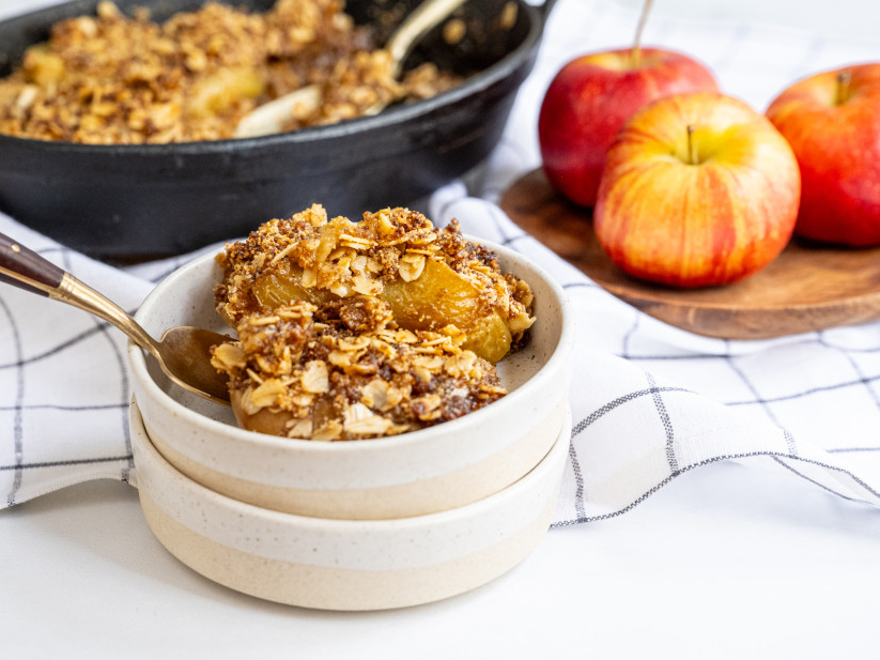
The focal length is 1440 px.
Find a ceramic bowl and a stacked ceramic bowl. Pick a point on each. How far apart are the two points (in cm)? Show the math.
Ceramic bowl: pixel (361, 464), depth: about 41.5 cm
Stacked ceramic bowl: pixel (354, 485), depth: about 41.9 cm
Offset in the image plane: about 0.7 cm
Depth offset = 41.9 - 41.5 = 0.4 cm
Total distance = sqrt(offset in the image plane^2 + depth offset^2) = sqrt(0.7^2 + 0.4^2) = 0.8 cm
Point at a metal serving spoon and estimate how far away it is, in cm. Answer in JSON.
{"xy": [19, 270], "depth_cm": 45.3}
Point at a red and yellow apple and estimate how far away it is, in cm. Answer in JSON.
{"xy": [697, 192], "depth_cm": 58.0}
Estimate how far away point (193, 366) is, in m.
0.480
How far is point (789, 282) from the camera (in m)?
0.606
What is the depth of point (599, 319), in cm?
58.0
